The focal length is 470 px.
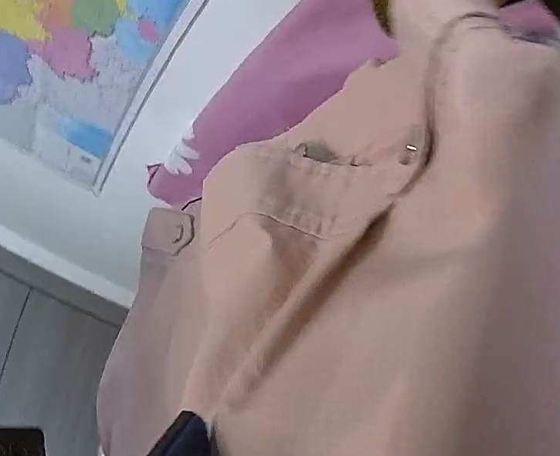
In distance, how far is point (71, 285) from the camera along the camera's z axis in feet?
4.808

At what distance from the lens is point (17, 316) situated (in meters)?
1.374

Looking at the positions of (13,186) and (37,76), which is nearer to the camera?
(37,76)

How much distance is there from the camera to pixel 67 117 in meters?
0.674

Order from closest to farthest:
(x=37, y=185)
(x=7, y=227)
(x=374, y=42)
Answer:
1. (x=374, y=42)
2. (x=37, y=185)
3. (x=7, y=227)

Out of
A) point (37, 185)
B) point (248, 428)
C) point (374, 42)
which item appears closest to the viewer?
point (248, 428)

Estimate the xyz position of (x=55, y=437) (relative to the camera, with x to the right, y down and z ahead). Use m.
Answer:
(-0.798, 0.655, 1.354)

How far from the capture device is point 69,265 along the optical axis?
4.858 feet

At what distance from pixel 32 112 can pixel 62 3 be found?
0.962ft

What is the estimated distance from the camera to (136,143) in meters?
0.684

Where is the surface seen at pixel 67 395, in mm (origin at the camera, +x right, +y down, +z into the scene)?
(-738, 518, 1400)

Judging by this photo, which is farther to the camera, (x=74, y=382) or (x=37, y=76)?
(x=74, y=382)

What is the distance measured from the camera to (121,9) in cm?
44.5

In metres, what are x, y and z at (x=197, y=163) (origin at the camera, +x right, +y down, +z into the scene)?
(-0.115, -0.088, 0.637)

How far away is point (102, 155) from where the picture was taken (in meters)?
0.754

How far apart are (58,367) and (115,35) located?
125.4 centimetres

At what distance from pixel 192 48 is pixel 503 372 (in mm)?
472

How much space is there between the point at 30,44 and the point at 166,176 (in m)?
0.291

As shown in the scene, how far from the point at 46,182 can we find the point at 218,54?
2.134 ft

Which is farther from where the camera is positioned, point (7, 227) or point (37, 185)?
point (7, 227)

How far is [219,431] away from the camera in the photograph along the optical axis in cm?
11.6

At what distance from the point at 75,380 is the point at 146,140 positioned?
1.091 m

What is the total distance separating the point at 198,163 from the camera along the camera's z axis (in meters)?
0.635
